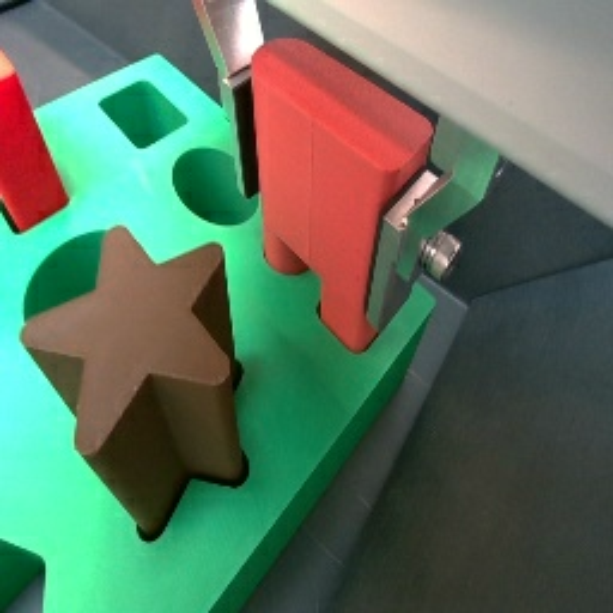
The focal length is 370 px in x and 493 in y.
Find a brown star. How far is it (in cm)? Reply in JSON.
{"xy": [144, 365], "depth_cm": 9.5}
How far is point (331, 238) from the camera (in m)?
0.130
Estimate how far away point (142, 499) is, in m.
0.105
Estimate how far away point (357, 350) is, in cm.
15.2
